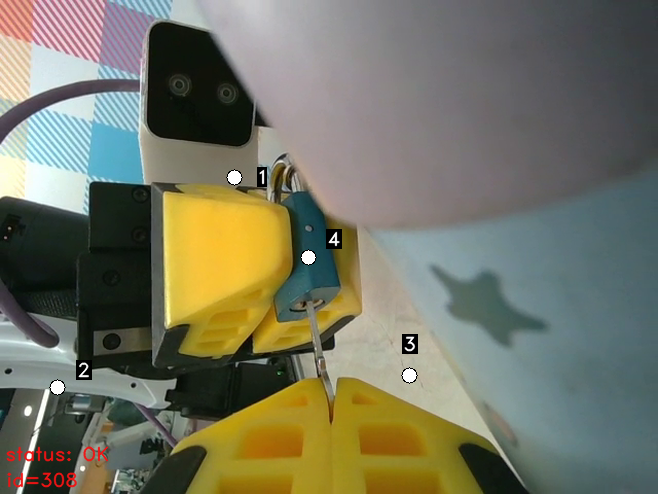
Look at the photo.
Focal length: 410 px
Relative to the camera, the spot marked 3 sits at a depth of 27.3cm.
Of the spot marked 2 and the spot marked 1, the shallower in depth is the spot marked 1.
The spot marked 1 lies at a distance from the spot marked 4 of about 9.8cm.
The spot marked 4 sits 8.8cm from the camera.
